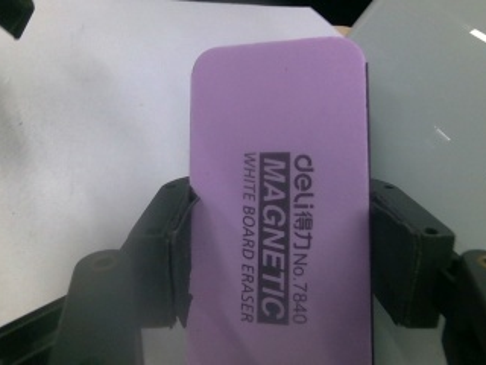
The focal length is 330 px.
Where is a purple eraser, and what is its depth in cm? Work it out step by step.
Location: (280, 291)
Edges: (199, 201), (368, 201)
Apparent size = 368 − 199 = 169 px
True size ≈ 4.0 cm
Depth = focal length × true size / apparent size = 330 × 4.0 / 169 = 7.8 cm
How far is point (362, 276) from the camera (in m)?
0.074
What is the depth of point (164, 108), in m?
0.243
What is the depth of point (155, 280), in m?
0.068
